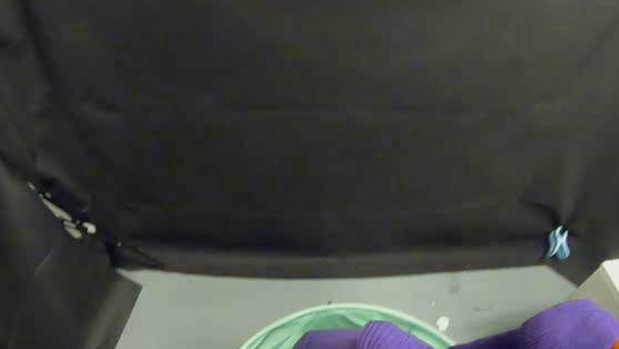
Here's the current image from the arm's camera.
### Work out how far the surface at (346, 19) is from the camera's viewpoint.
~59.1 cm.

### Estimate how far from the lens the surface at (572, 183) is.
~92.4 cm.

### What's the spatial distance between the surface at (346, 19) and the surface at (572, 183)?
~92.0 cm.

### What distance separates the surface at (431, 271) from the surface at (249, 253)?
~62.3 cm.

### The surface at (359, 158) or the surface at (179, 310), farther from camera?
The surface at (179, 310).

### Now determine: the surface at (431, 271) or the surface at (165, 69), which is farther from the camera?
The surface at (431, 271).

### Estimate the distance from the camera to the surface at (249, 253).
~103.8 cm.

